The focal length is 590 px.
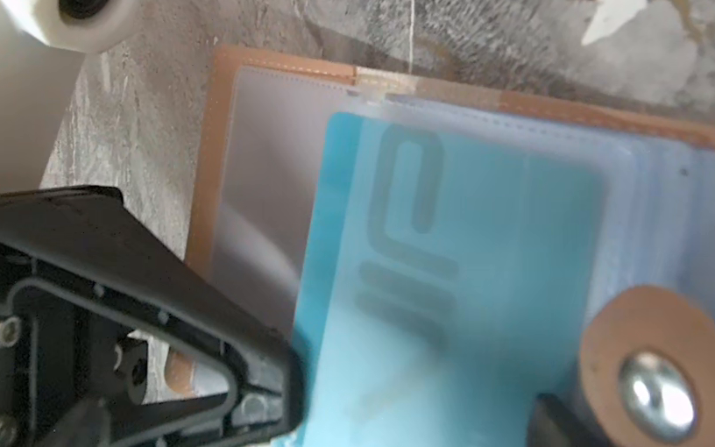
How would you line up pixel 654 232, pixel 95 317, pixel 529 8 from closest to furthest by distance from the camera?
pixel 654 232 → pixel 529 8 → pixel 95 317

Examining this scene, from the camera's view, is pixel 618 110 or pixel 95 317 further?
pixel 95 317

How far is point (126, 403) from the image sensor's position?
0.474 feet

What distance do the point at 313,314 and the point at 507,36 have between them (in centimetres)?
6.7

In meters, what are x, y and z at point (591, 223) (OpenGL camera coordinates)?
(0.036, 0.001, -0.095)

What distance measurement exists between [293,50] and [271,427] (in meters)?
0.103

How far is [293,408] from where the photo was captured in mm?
128

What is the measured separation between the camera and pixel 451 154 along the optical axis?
0.359ft

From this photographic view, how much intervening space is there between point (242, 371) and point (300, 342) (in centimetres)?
1.3

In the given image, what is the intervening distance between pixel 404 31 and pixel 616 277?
0.245 feet

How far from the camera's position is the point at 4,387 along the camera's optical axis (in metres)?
0.131

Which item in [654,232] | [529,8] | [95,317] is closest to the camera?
[654,232]

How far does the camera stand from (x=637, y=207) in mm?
91

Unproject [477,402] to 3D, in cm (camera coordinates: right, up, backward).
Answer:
(2.0, -2.7, -10.9)

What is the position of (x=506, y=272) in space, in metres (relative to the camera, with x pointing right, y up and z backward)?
(0.025, -0.007, -0.105)

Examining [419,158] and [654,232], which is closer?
[654,232]

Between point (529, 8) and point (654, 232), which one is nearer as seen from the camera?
point (654, 232)

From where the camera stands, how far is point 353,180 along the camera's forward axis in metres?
0.124

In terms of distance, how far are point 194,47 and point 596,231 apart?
191 mm

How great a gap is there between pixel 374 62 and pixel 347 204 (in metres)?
0.043

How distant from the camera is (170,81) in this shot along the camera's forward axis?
257 millimetres

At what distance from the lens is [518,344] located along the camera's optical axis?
0.104 metres

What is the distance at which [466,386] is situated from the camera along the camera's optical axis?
110mm
